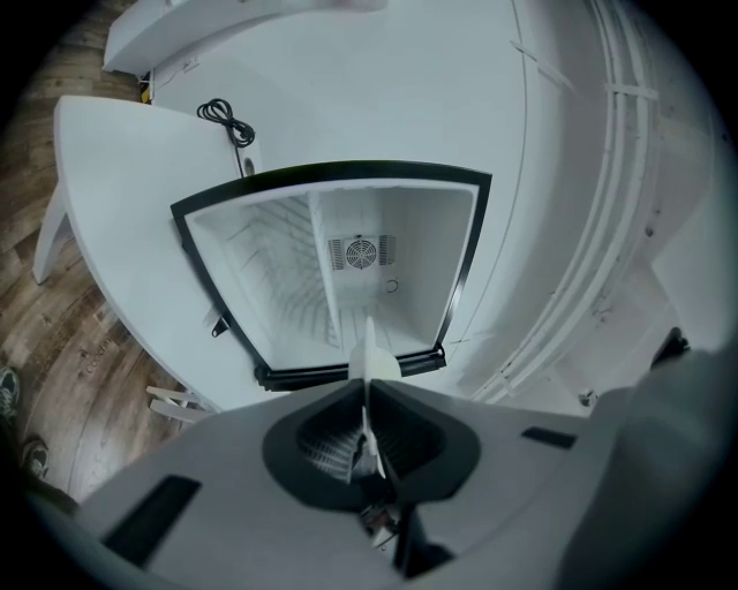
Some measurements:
Estimate the distance that separates the surface at (399, 346) and the fridge at pixel (346, 275). (Unit: cm)

They're about 24.5 cm apart.

Checking: how far is the surface at (399, 346) from my camera right now? (Unit: cm)

Its depth is about 43.3 cm.

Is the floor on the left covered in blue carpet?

No, it's brown wood-look flooring

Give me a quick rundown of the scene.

A wrist or gripper camera looks down into an open, empty white compartment with a dark rim and a round vent inside. It sits on a white surface with a bundled cable nearby. Wood-look flooring and someone's shoes show at the left.

Is it the case that the surface at (287, 246) is closer to the camera than the fridge at pixel (346, 275)?

Yep

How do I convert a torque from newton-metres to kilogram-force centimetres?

Multiply the newton-metres by about 10.2 to get kgf·cm.

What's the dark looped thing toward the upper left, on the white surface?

A coiled black cable

